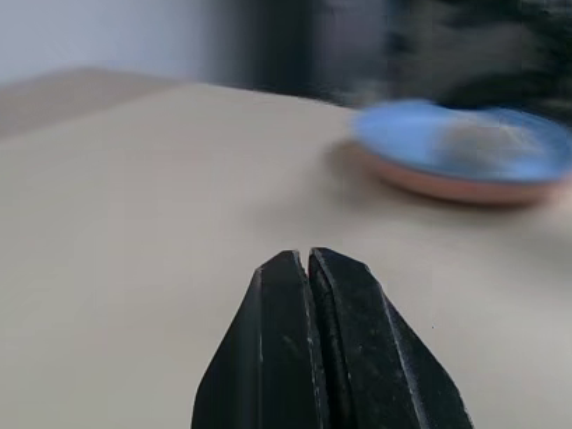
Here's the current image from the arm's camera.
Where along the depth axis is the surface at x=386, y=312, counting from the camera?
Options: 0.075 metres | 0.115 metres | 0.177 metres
0.075 metres

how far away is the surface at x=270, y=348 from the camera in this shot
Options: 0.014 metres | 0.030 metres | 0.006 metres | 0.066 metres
0.066 metres

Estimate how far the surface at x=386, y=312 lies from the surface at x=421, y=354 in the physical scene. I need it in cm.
0.8 centimetres.

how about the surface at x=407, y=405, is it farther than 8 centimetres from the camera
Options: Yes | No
No

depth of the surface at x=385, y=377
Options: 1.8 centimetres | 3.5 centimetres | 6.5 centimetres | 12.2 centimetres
6.5 centimetres

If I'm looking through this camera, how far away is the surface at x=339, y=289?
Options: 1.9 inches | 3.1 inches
3.1 inches

